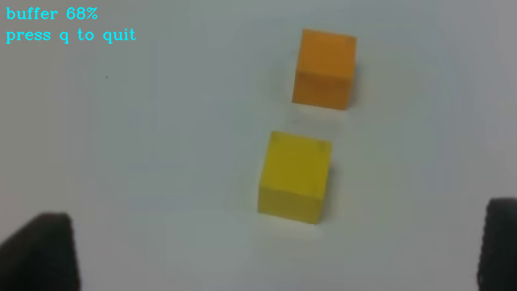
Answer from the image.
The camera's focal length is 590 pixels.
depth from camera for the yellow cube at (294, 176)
It's about 14.3 inches away.

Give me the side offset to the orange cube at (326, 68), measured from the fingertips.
Roughly 2.3 inches right for the orange cube at (326, 68).

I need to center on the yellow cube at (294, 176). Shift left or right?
That's right.

